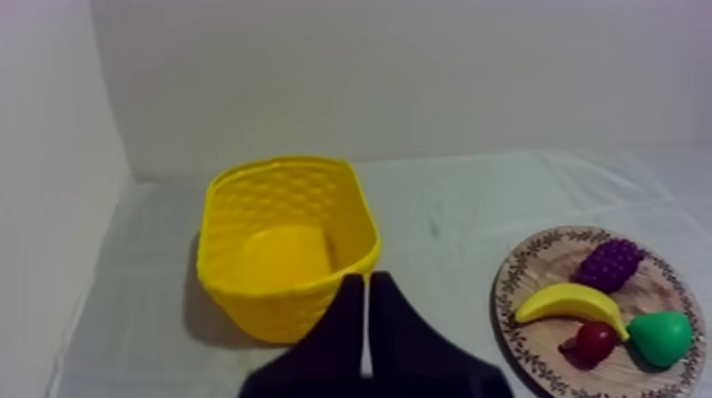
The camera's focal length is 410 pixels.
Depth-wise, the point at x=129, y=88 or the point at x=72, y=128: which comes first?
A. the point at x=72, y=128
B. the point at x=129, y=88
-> A
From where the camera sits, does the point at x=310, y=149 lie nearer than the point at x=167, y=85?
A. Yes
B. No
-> B
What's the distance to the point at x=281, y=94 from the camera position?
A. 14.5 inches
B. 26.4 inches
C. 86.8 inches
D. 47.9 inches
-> B
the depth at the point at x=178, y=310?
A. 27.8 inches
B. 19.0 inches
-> B
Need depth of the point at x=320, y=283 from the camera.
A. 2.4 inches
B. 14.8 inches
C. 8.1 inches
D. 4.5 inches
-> B
